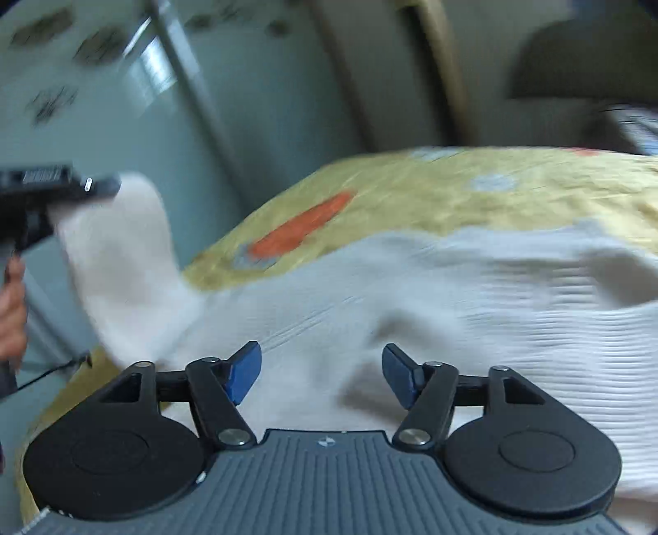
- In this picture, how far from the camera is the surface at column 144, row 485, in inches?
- Approximately 1.5 inches
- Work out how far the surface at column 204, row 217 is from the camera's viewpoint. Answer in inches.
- Approximately 34.3 inches
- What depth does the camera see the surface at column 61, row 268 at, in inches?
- Approximately 21.5 inches
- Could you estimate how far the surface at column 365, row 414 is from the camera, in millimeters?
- Approximately 179 millimeters
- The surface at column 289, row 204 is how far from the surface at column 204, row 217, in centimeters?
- Approximately 42.7 centimeters
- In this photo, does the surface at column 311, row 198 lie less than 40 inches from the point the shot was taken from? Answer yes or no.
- Yes
